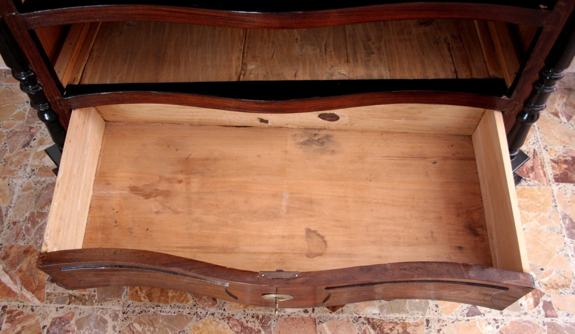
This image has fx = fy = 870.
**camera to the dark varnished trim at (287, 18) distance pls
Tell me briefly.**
Around 1.40 m.

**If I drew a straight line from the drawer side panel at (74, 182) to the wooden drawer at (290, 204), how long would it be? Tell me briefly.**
approx 0.40 m

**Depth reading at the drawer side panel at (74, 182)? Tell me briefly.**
About 1.58 m.

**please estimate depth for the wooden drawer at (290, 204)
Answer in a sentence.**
Its depth is about 1.64 m.

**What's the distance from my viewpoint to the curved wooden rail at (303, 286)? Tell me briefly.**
Depth: 1.47 m.

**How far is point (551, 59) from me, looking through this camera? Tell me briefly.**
Maybe 1.47 m.

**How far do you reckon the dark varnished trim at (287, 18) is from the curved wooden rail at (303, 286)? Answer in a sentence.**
The distance is about 0.45 m.

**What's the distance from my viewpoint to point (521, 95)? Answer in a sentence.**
Point (521, 95) sits about 1.55 m away.

